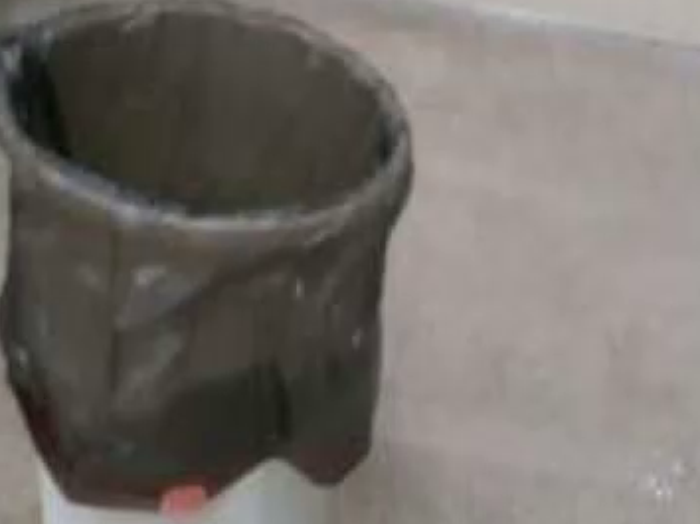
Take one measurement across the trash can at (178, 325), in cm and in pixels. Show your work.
Actual size: about 21.6 cm
Opposite edges: (1, 337), (378, 313)
Apparent size = sqrt((378 - 1)^2 + (337 - 313)^2) = 378 px
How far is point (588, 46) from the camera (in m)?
1.421
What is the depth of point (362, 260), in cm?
52.0
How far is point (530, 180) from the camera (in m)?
1.100
